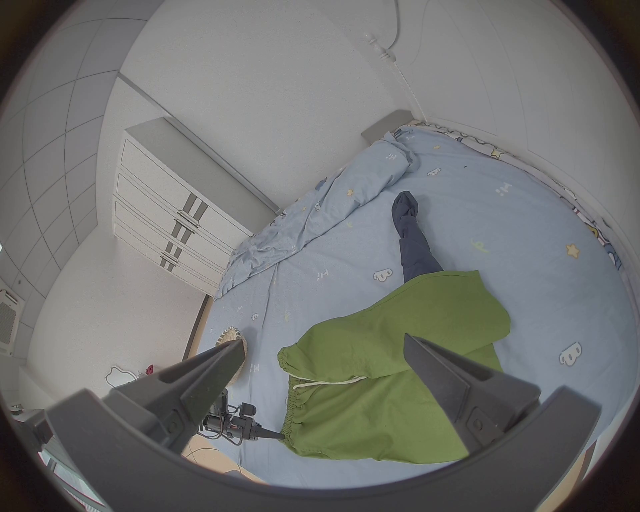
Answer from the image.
Pixel [343, 177] appears at a camera distance of 76.9 centimetres.
From where the picture was taken, pixel [349, 174] is about 74.4 centimetres away.
Of the two, pixel [247, 190] and pixel [386, 105], the farther is pixel [247, 190].
The distance between the lens and pixel [416, 291] is 28.9 centimetres.
The depth of pixel [314, 123] is 123.5 centimetres.
The distance between the lens and pixel [353, 145] is 135.2 centimetres.
The Euclidean distance from pixel [247, 190] to pixel [353, 145] measures 113.6 centimetres.
